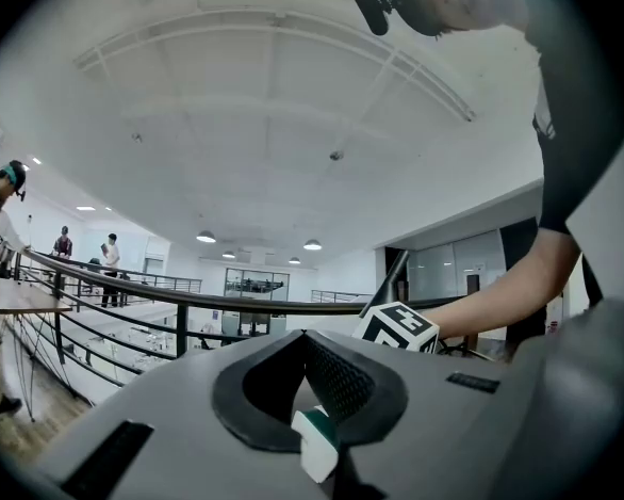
Estimate how far from the lens the spot at x=357, y=165 is.
about 3.15 metres
What is the range offset of the spot at x=318, y=207 behind the spot at x=204, y=141?
about 2.36 metres
Of the spot at x=285, y=114 and the spot at x=163, y=252, which sits deeper in the scene?
the spot at x=163, y=252
Tell me how far into the scene the spot at x=174, y=189 sits, measured from the camera.
about 3.42 metres
Between the spot at x=318, y=207 and the spot at x=285, y=114, how far is it?
about 2.87 metres
What is the depth value of the spot at x=453, y=236?
about 3.45 metres
